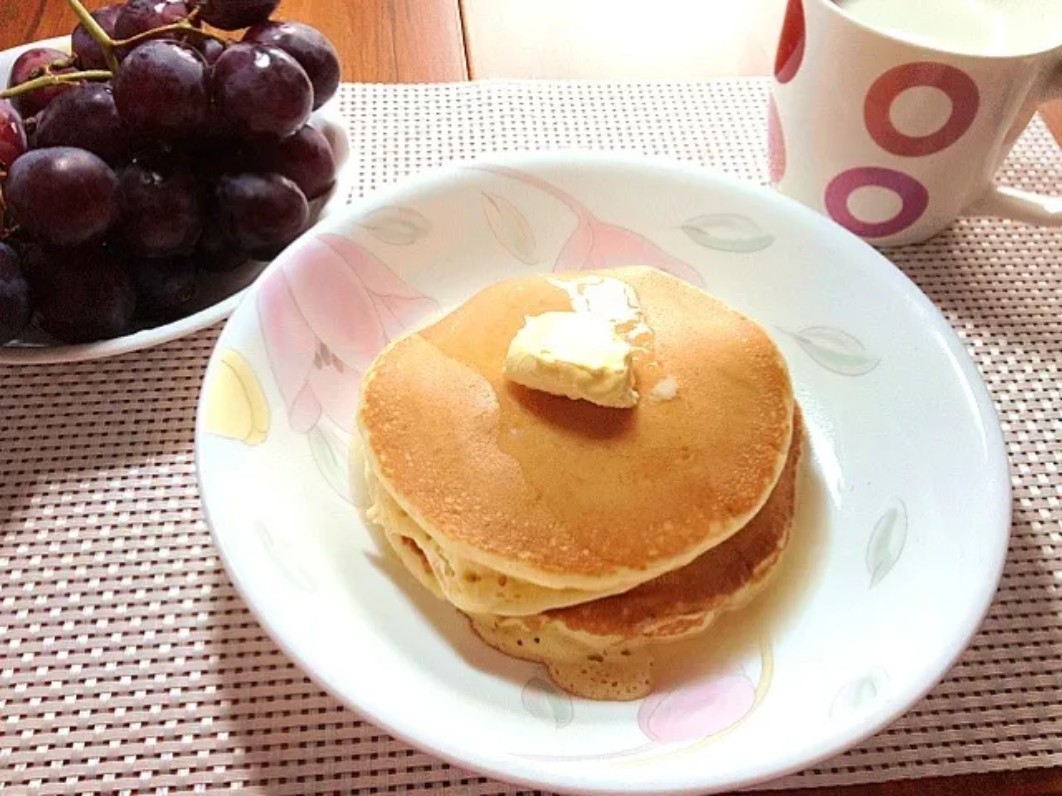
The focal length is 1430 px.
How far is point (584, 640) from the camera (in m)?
0.330
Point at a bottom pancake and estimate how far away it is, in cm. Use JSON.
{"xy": [652, 606], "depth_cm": 33.2}
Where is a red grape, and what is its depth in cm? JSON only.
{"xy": [80, 292], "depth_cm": 37.4}
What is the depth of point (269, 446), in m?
0.350
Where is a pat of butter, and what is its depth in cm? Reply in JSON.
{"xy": [573, 359], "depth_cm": 34.0}
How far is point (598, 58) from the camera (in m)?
0.536
